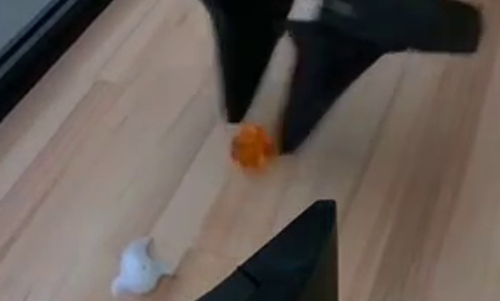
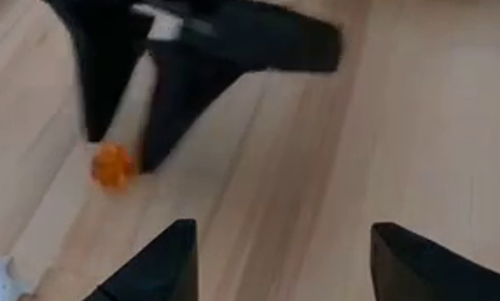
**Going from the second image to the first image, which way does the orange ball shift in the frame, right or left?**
right

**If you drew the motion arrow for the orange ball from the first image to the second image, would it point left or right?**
left

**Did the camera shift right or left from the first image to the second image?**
right

